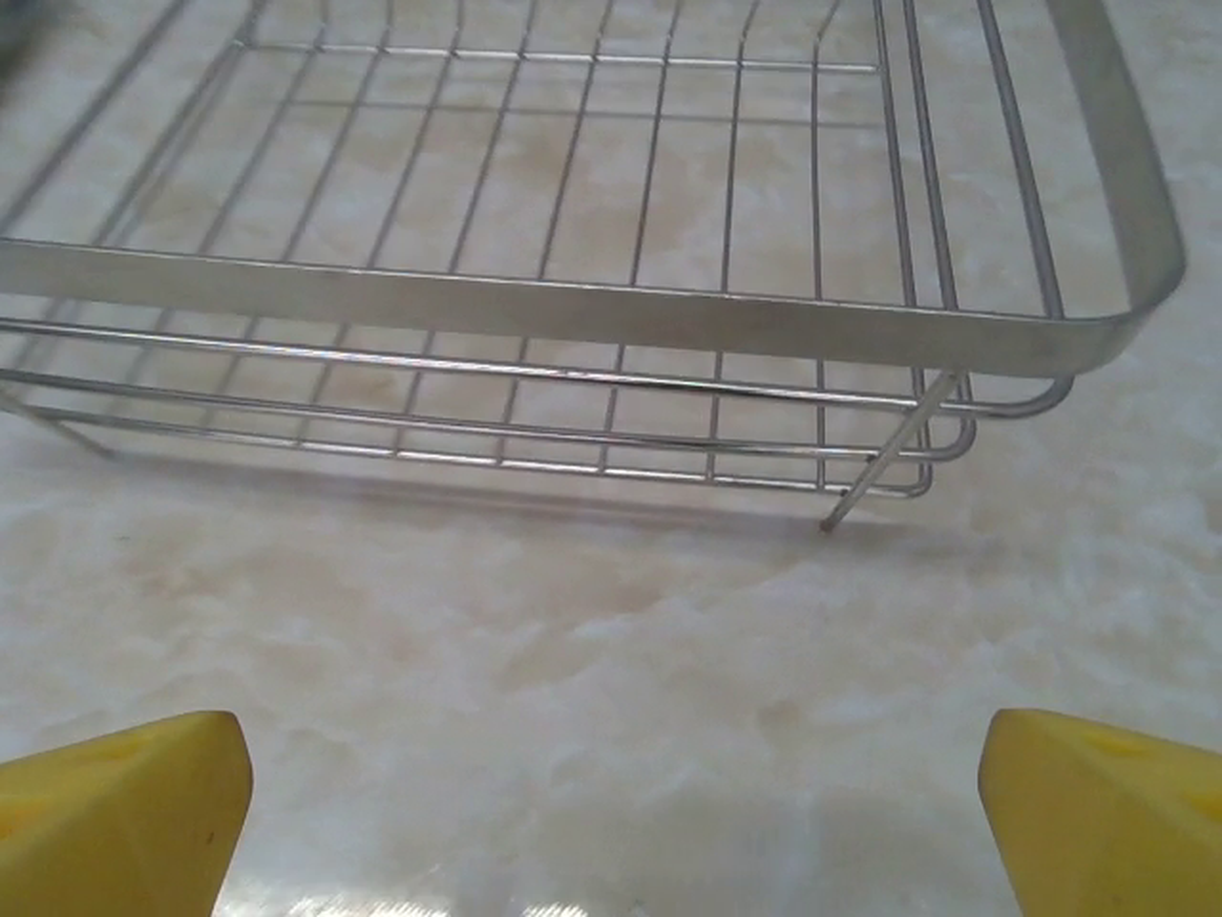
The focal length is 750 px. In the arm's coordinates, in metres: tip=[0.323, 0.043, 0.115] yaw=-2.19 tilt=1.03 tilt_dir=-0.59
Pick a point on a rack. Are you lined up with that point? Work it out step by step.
Rack: at (573, 306)
Going straight down, the gripper lands at: (635, 850)
Gap right in the image ≈ -0.007 m
Gap up in the image ≈ 0.077 m
Image right, in the arm's axes = (cos(yaw), sin(yaw)) = (cos(-2.19), sin(-2.19)) = (-0.580, -0.814)
Image up, in the arm's axes = (-sin(yaw), cos(yaw)) = (0.814, -0.580)
Move = gap right * image right + gap up * image up = -0.007 * (-0.580, -0.814) + 0.077 * (0.814, -0.580) = (0.067, -0.039) m
Target = tip + move = (0.323, 0.043) + (0.067, -0.039) = (0.390, 0.004) m
Length of the move = sqrt(0.067^2 + (-0.039)^2) = 0.078 m
Lined up (within 0.02 m)? 0.078 >= 0.02, so no
